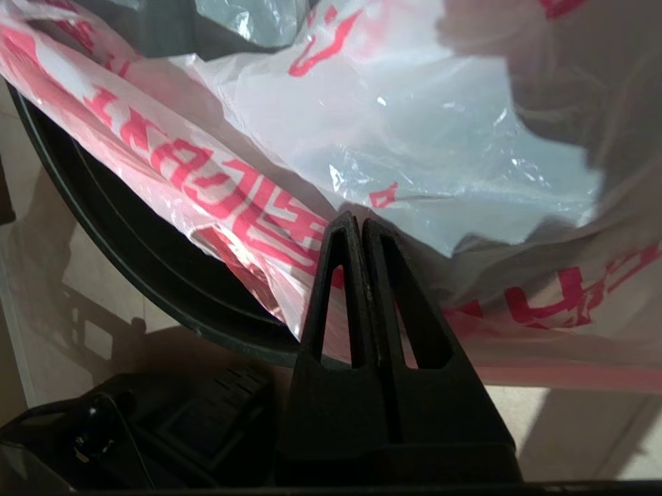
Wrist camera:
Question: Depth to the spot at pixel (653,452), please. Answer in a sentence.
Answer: Looking through the camera, the spot at pixel (653,452) is about 413 mm away.

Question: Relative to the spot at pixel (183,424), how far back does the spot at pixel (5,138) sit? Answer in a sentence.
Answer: Behind the spot at pixel (183,424), at a greater camera distance, sits the spot at pixel (5,138), by 195 mm.

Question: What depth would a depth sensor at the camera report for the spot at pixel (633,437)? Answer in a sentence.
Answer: Judging by eye, the spot at pixel (633,437) is 418 mm from the camera.

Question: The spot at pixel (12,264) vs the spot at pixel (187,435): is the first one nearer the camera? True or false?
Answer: false

